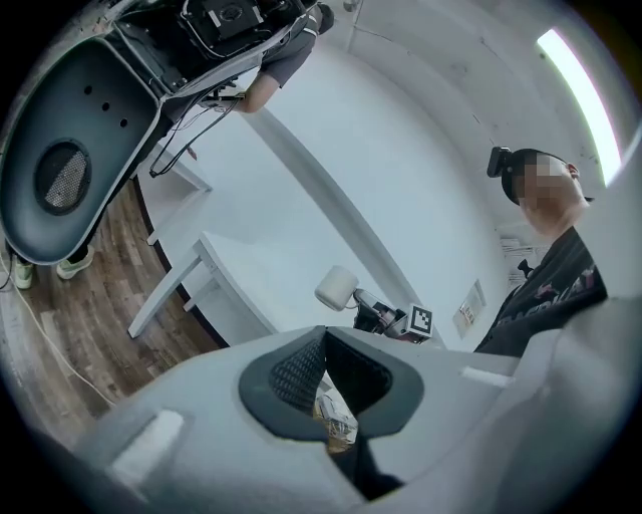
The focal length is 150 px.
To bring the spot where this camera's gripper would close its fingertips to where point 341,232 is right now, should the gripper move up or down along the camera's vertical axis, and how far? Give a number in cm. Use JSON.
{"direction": "up", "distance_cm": 19.8}

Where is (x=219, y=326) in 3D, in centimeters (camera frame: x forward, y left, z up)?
(94.5, 78.7, -55.5)

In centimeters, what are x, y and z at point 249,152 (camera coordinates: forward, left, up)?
(99.3, 58.5, 79.2)

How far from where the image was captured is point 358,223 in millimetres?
1058

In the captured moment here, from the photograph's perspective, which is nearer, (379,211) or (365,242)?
(379,211)

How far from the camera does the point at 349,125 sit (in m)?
0.941

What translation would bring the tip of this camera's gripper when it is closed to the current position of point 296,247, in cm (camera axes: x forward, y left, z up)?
(90.7, 19.4, 9.2)

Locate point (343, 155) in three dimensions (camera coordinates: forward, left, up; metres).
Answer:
(0.926, -0.133, 0.667)

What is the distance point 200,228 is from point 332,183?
3.402ft

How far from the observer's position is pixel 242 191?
0.984m

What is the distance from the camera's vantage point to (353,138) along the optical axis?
94.1cm

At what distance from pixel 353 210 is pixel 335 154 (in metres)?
0.406

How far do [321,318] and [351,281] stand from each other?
30.52 inches

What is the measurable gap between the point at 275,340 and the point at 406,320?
0.301 m

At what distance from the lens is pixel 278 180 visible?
101.4 centimetres

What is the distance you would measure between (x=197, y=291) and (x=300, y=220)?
958mm

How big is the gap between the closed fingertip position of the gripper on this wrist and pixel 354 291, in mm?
269

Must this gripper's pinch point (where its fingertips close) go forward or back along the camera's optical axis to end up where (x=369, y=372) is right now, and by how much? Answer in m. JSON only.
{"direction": "back", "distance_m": 0.045}

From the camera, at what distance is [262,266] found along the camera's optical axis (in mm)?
893

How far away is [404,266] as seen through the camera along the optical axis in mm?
952

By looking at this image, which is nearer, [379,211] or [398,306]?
[379,211]

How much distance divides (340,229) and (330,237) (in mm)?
91

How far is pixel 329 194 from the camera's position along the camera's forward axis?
1.049 metres

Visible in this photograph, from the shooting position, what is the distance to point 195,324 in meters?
0.864

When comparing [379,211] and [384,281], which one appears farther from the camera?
[384,281]
